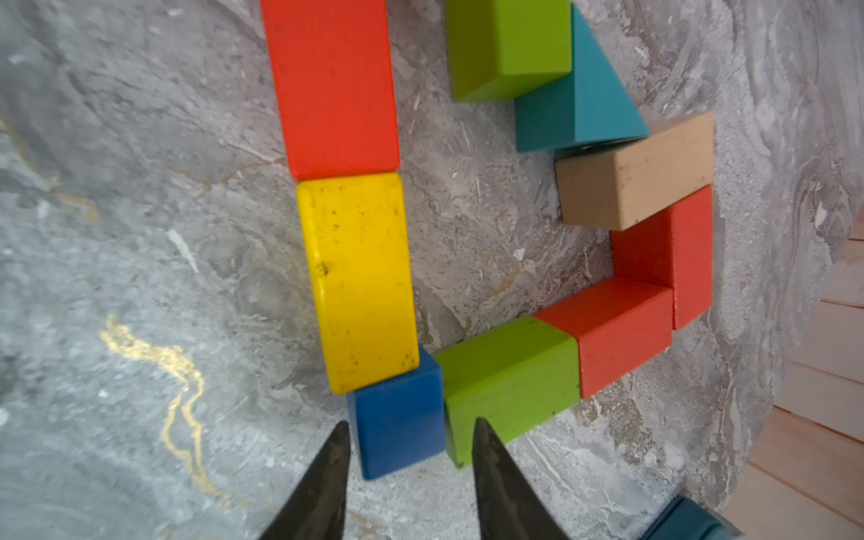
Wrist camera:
pointing line of jaws within 20 millimetres of the green brick at (510,379)
Options: No | Yes
No
The yellow brick at (359,281) — how much sideways and how much up or down to line up?
Options: 17 millimetres left / 45 millimetres down | 17 millimetres left / 45 millimetres up
17 millimetres left / 45 millimetres up
Along the direction of approach, how far does the green brick at (510,379) lie ahead of the tips?
Options: 102 millimetres | 22 millimetres | 48 millimetres
22 millimetres
How far ahead, along the approach direction, is the yellow brick at (359,281) from the gripper fingers?
14 millimetres
